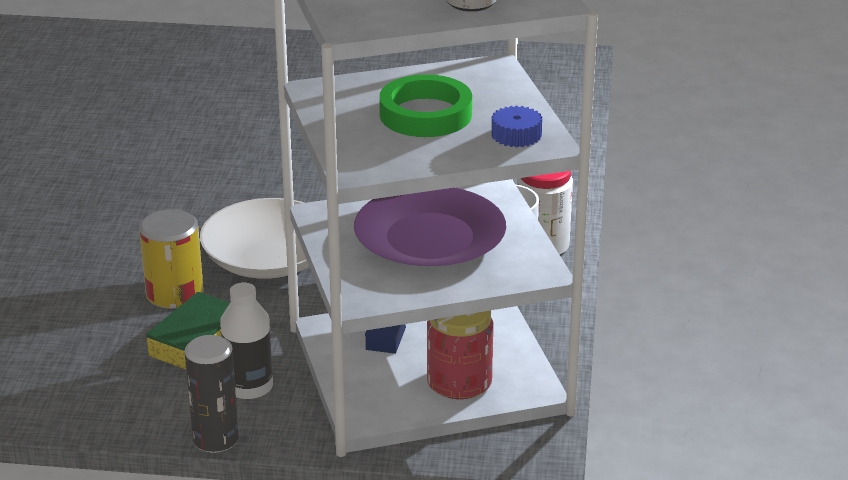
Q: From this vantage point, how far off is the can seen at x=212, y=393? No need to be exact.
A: 198cm
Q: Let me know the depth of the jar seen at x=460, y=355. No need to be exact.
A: 204cm
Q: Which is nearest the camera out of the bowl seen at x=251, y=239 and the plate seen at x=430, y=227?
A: The plate
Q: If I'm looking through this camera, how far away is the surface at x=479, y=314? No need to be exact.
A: 204cm
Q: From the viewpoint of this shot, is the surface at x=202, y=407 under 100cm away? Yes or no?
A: No
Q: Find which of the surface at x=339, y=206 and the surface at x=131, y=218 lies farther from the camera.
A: The surface at x=131, y=218
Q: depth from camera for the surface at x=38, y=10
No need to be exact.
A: 474cm
